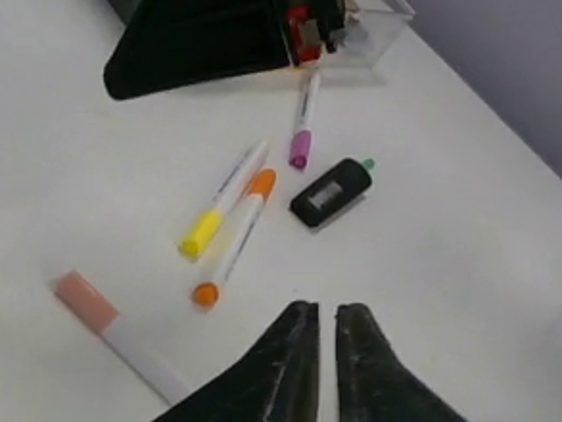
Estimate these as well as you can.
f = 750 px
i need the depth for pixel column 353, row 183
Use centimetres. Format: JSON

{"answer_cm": 51.0}

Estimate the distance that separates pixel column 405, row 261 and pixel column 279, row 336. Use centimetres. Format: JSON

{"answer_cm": 39.6}

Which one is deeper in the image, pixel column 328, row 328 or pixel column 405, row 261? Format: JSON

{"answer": "pixel column 405, row 261"}

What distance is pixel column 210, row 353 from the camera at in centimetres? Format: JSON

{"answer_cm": 37.5}

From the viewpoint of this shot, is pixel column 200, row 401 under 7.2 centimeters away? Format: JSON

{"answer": false}

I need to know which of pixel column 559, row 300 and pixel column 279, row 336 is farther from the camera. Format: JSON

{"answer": "pixel column 559, row 300"}

